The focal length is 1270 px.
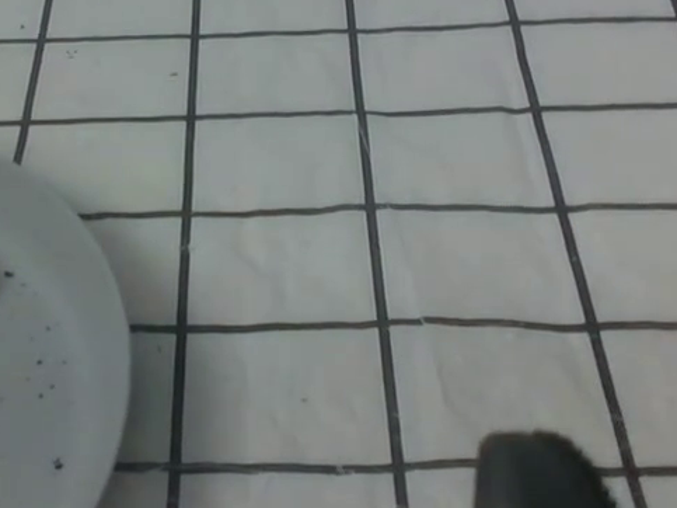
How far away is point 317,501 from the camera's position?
26.8 centimetres

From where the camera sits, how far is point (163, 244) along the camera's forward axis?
0.320 m

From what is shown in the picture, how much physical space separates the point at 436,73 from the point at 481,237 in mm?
67

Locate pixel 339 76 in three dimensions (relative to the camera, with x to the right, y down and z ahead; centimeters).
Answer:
(0.0, -5.1, 37.0)

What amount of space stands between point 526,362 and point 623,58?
0.120 m

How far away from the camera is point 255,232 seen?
324mm

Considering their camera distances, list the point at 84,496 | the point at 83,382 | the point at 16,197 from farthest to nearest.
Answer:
the point at 16,197 → the point at 83,382 → the point at 84,496

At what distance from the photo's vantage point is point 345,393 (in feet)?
0.947

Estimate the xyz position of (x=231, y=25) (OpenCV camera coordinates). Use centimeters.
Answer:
(-3.2, -7.0, 38.7)

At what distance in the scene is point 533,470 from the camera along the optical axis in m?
0.103

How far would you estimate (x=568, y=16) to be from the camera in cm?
39.2

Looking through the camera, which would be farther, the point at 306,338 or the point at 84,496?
the point at 306,338

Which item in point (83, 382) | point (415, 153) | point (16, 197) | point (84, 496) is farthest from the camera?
point (415, 153)

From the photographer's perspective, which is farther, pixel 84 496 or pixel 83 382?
pixel 83 382

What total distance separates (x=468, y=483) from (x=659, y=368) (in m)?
0.055

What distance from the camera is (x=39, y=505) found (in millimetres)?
263

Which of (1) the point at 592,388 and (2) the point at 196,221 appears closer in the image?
(1) the point at 592,388

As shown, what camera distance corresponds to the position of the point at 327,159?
0.345m

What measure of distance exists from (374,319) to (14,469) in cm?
9.1

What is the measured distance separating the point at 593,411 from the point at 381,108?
4.41 inches

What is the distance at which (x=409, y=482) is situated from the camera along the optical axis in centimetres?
27.3

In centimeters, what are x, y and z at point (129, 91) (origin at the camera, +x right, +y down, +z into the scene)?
(-6.0, -4.7, 36.4)

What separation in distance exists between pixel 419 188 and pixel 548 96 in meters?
0.054
